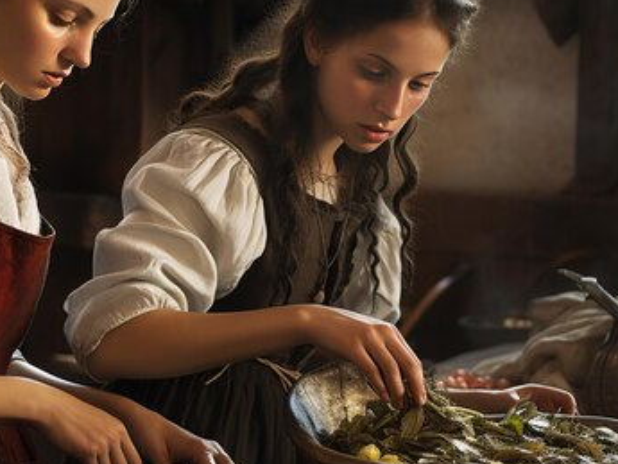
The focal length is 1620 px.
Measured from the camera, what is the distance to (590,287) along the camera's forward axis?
11.0 ft

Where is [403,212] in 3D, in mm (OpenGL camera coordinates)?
(197, 41, -3371)

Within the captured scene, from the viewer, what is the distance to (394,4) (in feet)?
9.55

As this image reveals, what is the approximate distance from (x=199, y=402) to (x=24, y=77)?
0.85 meters

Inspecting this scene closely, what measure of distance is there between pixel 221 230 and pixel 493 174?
3.60 m

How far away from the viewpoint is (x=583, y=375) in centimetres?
404

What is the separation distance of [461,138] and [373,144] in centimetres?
347

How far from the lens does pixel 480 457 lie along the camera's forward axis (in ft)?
7.23

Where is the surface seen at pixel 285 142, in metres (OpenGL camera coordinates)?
(-0.04, 0.17, -3.01)

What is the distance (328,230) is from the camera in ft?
10.1

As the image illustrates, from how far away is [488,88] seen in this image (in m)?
6.26

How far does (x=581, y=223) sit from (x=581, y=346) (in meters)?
1.90

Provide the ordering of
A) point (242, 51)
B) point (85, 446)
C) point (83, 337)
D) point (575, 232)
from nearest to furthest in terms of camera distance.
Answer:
point (85, 446)
point (83, 337)
point (242, 51)
point (575, 232)

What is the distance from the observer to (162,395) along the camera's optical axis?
2934mm

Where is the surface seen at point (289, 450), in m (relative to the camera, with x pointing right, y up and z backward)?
(-0.04, -0.41, -3.02)

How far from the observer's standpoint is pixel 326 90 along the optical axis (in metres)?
2.98

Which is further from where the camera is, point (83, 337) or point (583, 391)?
point (583, 391)

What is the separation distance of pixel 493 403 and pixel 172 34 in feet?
13.9

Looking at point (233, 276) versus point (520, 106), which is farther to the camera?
point (520, 106)

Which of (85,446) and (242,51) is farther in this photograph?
(242,51)

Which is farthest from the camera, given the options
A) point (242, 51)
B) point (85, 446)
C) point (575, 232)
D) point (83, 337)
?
point (575, 232)

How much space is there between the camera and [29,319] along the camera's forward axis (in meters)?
2.48

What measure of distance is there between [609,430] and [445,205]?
12.9 feet
